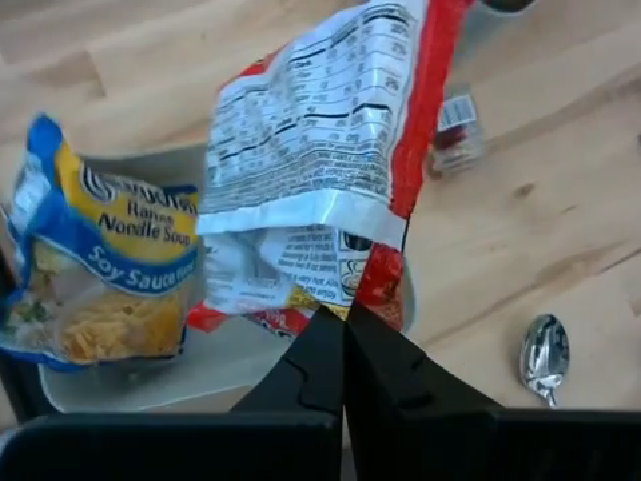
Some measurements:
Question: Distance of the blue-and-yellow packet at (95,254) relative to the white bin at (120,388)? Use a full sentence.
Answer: The real-world distance between the white bin at (120,388) and the blue-and-yellow packet at (95,254) is approximately 10 cm.

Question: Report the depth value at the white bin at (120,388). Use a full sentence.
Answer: The white bin at (120,388) appears at a camera distance of 26 cm.

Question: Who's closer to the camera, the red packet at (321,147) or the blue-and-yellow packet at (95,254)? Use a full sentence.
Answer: Of the red packet at (321,147) and the blue-and-yellow packet at (95,254), the one in front from the camera's view is the red packet.

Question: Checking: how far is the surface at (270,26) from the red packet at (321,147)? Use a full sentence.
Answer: Taking depth into account, the surface at (270,26) and the red packet at (321,147) are 27 cm apart.

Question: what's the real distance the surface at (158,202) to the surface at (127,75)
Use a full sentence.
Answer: The distance of the surface at (158,202) from the surface at (127,75) is about 13 cm.

